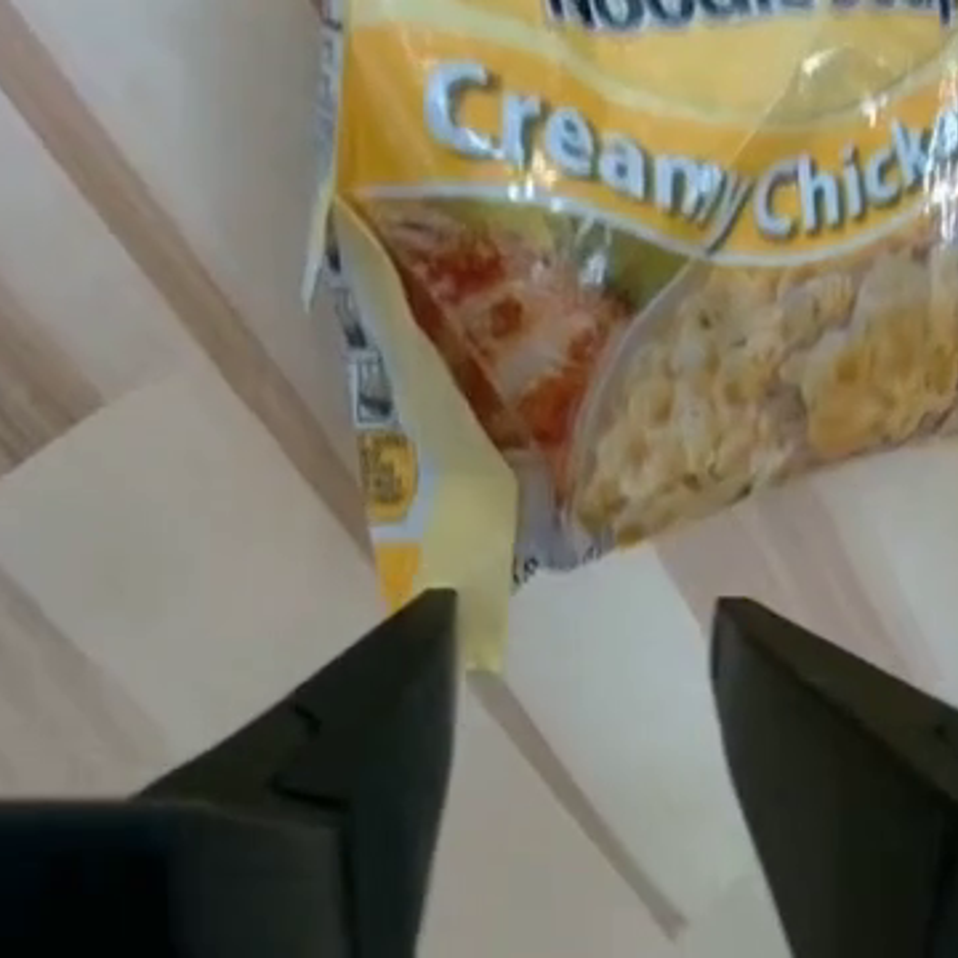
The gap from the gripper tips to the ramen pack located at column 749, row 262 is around 5.3 cm.
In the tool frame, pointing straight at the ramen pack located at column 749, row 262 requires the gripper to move up.
